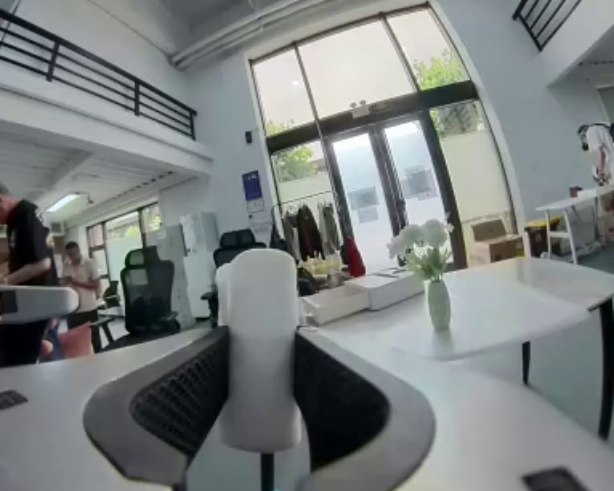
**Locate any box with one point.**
x=358, y=297

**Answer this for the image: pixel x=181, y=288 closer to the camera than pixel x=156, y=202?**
yes

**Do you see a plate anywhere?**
no

